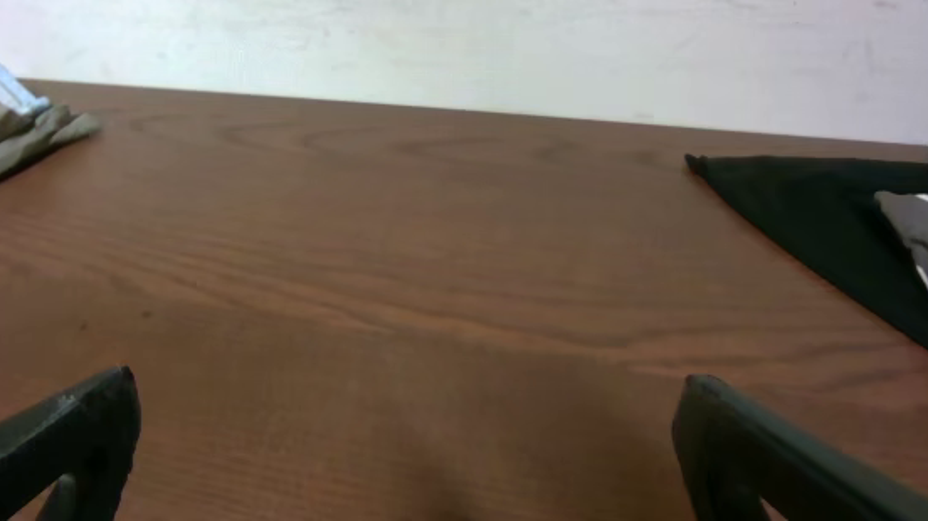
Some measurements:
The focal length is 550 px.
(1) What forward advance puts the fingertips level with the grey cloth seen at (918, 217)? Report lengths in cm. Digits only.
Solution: 26
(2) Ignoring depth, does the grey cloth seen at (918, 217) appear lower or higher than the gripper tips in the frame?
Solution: higher
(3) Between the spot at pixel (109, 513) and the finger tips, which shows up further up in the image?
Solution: the finger tips
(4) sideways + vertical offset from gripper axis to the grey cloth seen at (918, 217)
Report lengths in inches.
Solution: 14 to the right; 3 down
